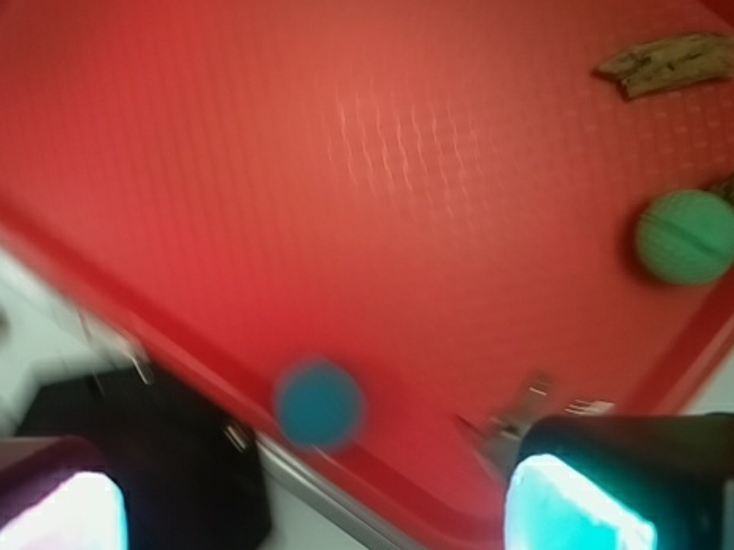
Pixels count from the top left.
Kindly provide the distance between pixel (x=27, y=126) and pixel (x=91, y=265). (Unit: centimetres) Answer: 8.1 centimetres.
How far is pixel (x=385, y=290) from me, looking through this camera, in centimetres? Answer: 25.2 centimetres.
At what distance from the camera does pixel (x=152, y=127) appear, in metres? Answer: 0.245 metres.
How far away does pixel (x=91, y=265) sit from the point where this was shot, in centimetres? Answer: 24.9 centimetres.
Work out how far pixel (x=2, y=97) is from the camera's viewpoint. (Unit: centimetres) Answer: 24.3 centimetres.
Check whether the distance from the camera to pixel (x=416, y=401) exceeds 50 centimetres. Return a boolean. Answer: False
